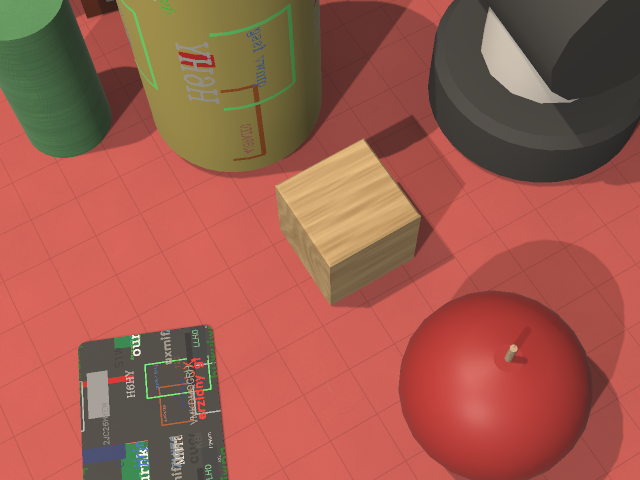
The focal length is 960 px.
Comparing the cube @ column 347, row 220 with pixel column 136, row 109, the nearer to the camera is the cube @ column 347, row 220.
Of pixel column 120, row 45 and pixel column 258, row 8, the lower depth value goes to pixel column 258, row 8.
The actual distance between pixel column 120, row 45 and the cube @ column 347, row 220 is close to 16 centimetres.
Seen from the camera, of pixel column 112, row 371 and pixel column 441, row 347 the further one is pixel column 112, row 371.
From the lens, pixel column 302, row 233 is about 37 centimetres away.
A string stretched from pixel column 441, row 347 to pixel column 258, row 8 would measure 13 centimetres.
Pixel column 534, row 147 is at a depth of 38 centimetres.
